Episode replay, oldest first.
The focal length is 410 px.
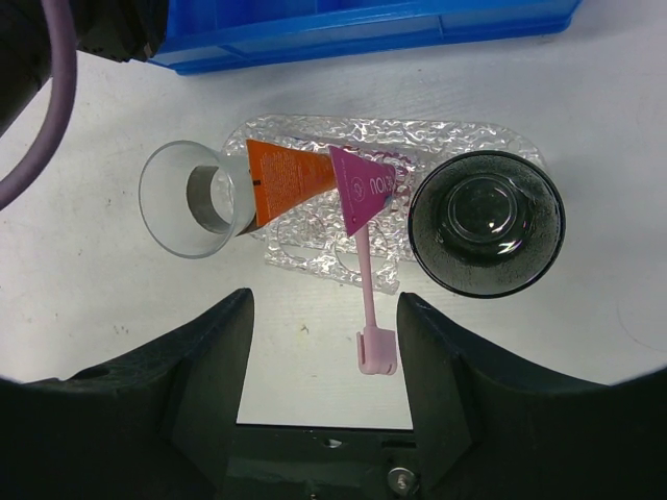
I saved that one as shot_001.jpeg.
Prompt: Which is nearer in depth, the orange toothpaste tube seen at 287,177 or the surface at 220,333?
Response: the surface at 220,333

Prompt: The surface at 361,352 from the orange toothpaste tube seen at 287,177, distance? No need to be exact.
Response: 114 millimetres

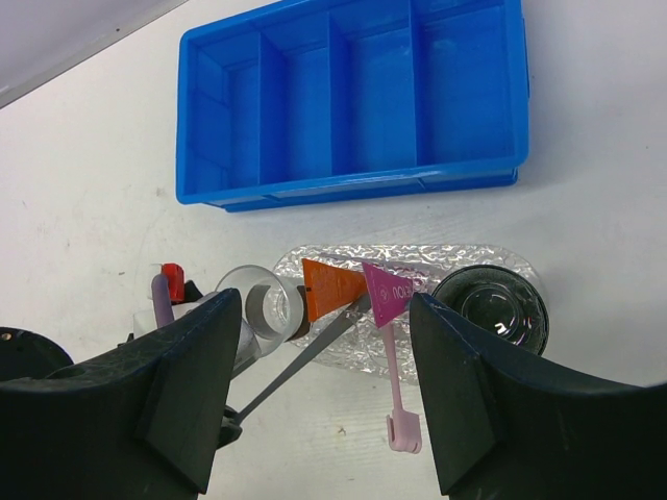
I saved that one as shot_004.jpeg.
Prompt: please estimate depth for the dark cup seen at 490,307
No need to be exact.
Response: 360 millimetres

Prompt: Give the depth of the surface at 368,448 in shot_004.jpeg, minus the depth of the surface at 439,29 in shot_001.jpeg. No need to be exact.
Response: 143 millimetres

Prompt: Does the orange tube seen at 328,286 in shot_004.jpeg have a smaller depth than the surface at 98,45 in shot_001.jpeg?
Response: nope

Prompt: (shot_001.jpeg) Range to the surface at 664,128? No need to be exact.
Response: 282 millimetres

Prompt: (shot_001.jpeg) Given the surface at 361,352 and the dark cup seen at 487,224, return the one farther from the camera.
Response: the dark cup seen at 487,224

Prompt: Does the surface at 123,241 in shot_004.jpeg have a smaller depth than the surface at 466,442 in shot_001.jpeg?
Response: nope

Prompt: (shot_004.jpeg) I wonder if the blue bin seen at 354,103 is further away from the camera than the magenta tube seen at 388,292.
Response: yep

